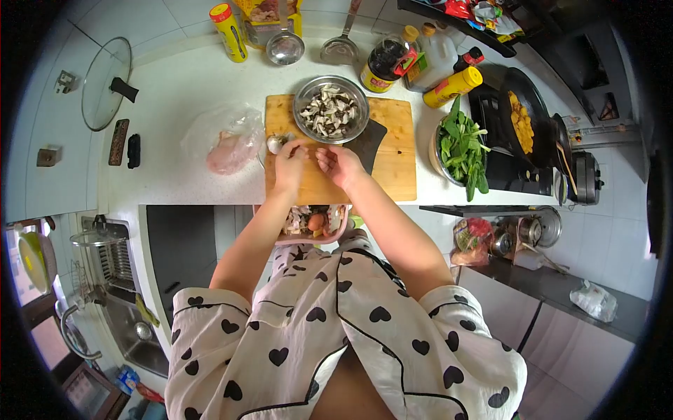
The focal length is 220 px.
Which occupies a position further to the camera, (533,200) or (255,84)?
(533,200)

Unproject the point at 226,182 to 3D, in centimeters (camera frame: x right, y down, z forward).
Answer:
(-27.4, -5.7, 51.5)

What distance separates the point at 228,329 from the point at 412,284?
0.880 ft

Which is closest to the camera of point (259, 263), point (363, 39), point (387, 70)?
point (259, 263)

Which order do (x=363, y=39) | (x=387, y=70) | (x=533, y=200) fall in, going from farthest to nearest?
(x=533, y=200)
(x=363, y=39)
(x=387, y=70)

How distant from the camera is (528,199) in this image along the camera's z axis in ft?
2.75

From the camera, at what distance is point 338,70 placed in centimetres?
54.1

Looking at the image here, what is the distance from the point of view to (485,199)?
837 millimetres

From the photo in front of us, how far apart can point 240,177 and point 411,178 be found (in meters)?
0.47

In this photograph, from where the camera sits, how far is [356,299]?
24.2 cm

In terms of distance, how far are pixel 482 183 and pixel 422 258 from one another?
1.250 ft

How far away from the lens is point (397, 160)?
0.56m

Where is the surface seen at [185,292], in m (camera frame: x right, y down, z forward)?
(-0.210, 0.127, 0.238)

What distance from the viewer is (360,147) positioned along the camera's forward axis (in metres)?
0.55

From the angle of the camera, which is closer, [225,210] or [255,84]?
[255,84]

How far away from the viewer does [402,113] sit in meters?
0.56

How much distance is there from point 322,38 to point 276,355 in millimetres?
734

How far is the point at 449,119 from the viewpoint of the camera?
47.7 cm

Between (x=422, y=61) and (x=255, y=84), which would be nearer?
(x=422, y=61)

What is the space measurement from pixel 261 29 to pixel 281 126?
281 mm

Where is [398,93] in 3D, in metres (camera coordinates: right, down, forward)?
(0.203, -0.338, 0.570)

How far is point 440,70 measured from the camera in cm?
41.5

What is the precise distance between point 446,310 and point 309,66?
2.143 feet
